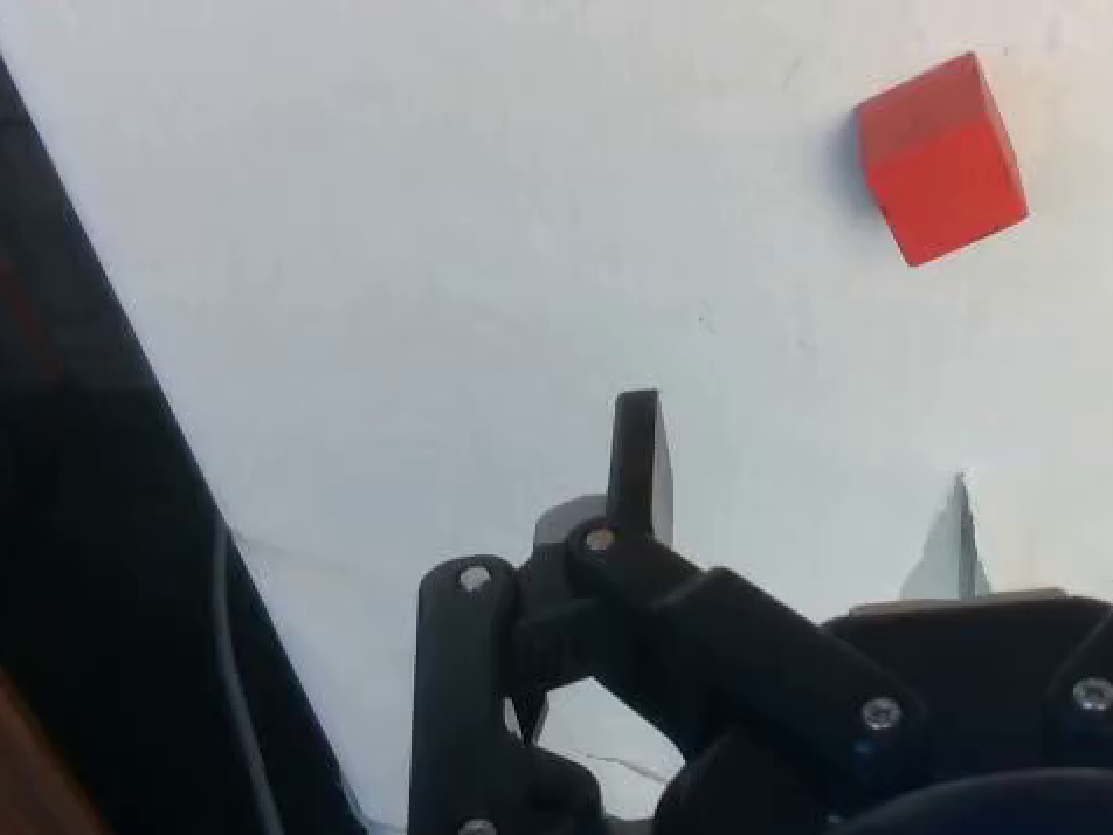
width across the cube seen at (941, 160): 0.054m
distance camera to the cube seen at (941, 160): 0.522m
